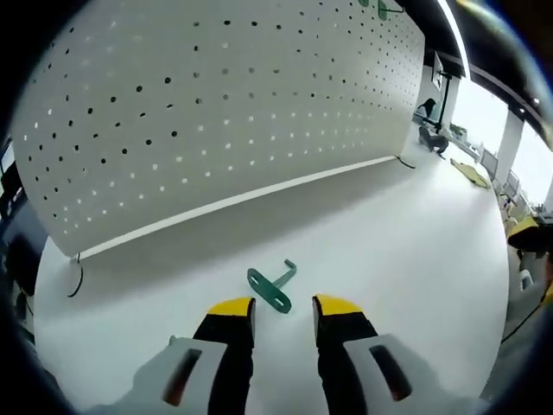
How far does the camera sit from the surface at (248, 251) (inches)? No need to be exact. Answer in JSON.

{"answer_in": 7}

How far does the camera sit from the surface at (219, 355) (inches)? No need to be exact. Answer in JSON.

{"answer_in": 2}

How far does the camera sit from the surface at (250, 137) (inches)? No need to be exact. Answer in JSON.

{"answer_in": 7}

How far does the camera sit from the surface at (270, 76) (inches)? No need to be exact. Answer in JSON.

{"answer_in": 6}

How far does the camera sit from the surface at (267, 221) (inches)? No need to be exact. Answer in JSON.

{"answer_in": 8}

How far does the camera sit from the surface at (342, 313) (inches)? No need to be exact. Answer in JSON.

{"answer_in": 3}

